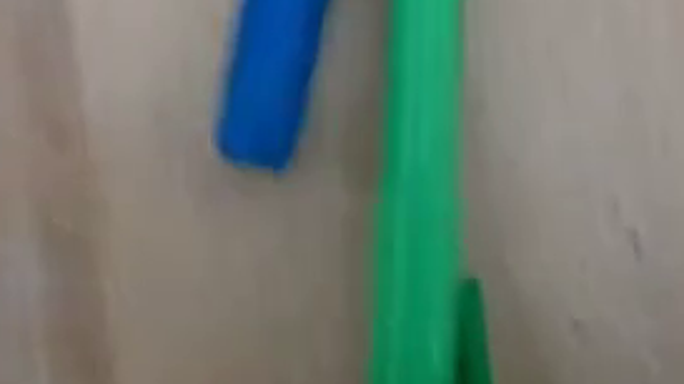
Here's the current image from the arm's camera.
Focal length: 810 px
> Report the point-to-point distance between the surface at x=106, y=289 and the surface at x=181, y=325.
0.01 m
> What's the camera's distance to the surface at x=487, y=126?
0.11 m
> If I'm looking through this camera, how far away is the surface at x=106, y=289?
0.11 m
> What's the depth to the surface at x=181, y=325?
0.11 m
